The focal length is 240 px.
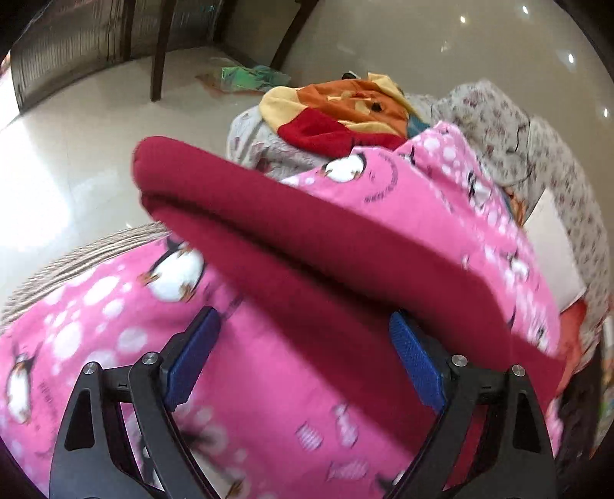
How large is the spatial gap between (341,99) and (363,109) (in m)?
0.045

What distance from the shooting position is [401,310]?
10.1 cm

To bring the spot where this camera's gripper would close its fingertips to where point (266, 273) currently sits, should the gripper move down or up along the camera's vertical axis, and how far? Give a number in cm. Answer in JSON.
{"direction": "up", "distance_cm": 2.5}

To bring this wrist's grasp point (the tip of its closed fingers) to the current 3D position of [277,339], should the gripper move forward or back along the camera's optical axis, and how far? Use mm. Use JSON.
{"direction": "back", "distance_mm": 32}

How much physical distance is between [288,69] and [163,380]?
151.4 cm

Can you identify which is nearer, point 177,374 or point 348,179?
point 177,374

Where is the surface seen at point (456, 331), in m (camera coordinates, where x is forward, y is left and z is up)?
(0.086, -0.068, -0.036)

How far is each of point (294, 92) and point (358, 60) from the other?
0.947 metres

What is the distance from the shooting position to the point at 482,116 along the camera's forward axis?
17.83 inches

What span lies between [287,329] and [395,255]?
0.057 m

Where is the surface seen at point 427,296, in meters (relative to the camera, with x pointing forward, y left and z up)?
(0.090, -0.052, -0.019)

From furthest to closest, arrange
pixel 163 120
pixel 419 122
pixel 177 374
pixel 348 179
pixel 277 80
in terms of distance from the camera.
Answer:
1. pixel 277 80
2. pixel 163 120
3. pixel 419 122
4. pixel 348 179
5. pixel 177 374

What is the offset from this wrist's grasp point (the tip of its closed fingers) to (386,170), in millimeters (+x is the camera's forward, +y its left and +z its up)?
(23, -58, 92)

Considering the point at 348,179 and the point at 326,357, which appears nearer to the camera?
the point at 326,357

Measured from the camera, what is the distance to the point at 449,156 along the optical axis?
0.219 meters

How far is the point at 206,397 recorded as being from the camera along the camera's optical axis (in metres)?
0.077

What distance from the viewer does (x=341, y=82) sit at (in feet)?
1.073

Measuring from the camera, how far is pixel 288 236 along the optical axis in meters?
0.101

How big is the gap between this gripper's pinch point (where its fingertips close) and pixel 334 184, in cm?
8.2

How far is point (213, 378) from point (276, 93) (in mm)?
310

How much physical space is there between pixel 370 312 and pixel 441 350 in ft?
0.136

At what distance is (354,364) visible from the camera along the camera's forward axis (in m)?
0.097

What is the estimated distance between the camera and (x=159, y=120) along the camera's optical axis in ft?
2.313

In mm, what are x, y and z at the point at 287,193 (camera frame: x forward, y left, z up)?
(104, 8, 26)

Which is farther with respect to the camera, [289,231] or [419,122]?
[419,122]

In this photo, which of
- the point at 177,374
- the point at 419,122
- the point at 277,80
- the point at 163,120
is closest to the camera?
the point at 177,374

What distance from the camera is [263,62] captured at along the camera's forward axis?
1108 millimetres
